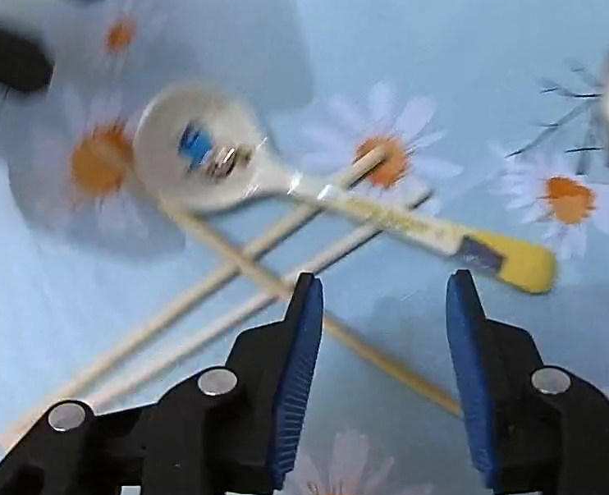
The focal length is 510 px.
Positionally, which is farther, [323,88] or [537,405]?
[323,88]

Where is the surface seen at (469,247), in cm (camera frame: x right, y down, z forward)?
(5.6, 0.1, 16.6)

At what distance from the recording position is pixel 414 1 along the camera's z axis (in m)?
0.187

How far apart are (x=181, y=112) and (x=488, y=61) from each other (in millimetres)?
122

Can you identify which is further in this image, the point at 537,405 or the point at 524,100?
the point at 524,100

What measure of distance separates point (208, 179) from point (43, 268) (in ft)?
0.248

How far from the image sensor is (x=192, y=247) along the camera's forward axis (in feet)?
0.580

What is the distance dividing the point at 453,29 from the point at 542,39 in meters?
0.041

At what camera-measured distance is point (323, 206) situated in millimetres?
175

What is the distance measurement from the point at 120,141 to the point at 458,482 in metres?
0.177

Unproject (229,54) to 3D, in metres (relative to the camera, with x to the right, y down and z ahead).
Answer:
(-0.031, -0.074, 0.185)

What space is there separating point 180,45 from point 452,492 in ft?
0.654

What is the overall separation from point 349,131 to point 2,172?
14.4 centimetres

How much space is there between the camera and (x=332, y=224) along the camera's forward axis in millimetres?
177

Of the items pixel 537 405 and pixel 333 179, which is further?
pixel 333 179

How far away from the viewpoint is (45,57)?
9.8 centimetres

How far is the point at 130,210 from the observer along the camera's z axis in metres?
0.179

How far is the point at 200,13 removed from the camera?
187mm

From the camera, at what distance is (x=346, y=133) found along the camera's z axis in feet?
0.593

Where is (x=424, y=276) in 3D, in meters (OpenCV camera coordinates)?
(0.042, 0.011, 0.174)

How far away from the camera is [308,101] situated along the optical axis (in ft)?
0.598
